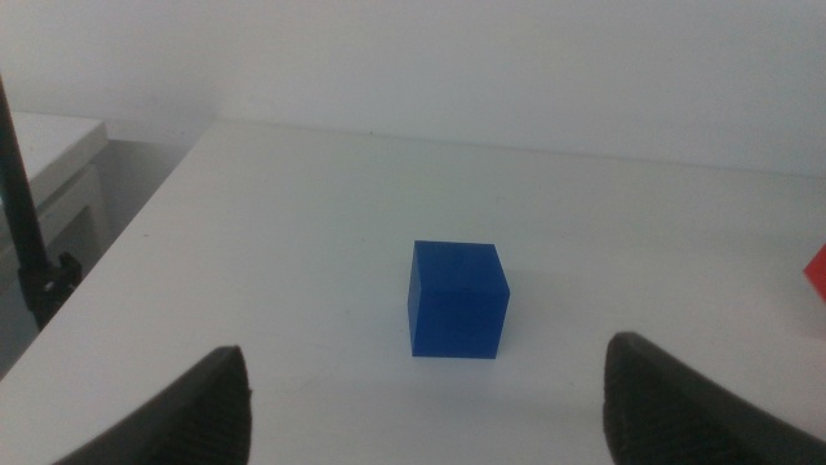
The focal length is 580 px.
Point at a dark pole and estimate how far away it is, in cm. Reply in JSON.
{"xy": [26, 221], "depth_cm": 43.5}
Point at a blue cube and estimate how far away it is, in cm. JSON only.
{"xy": [457, 300], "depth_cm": 31.8}
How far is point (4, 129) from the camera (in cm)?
39.5
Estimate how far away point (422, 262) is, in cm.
33.4
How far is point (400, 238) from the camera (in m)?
0.460
